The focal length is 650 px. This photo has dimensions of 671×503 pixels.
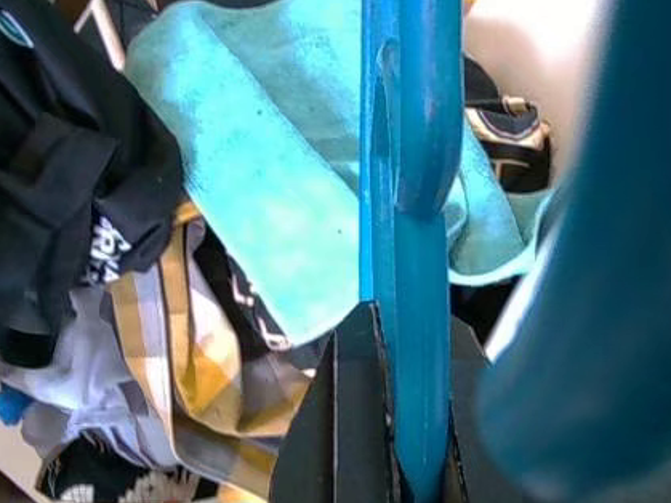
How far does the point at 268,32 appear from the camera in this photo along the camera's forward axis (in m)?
0.471

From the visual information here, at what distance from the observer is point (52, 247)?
37.7 centimetres

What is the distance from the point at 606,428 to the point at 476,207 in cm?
33.8

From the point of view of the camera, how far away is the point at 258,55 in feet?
1.468

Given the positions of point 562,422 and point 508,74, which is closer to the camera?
point 562,422

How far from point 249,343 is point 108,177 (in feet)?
0.451

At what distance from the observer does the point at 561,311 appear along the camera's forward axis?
62 millimetres

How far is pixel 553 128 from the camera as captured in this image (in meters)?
0.438

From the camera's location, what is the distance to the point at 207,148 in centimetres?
39.4

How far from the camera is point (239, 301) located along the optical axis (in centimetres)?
41.5

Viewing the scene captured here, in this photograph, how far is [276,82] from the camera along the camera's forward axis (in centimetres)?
43.1

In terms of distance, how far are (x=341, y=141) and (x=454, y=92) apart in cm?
35.0

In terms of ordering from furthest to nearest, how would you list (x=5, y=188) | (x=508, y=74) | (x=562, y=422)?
(x=508, y=74), (x=5, y=188), (x=562, y=422)

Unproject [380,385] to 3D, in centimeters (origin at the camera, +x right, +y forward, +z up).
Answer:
(0.5, 8.0, -1.6)

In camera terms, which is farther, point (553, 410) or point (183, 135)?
point (183, 135)

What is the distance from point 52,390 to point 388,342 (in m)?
0.450

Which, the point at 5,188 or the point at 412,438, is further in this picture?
the point at 5,188

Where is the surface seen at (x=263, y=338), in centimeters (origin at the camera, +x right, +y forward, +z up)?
(-4.7, 41.8, -5.6)

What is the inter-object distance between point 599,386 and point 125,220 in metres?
0.356

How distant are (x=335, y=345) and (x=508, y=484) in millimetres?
29

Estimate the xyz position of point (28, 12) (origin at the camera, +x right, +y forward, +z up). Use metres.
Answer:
(-0.187, 0.381, 0.145)

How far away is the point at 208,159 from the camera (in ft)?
1.284

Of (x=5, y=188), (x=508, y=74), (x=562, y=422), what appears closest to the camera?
(x=562, y=422)
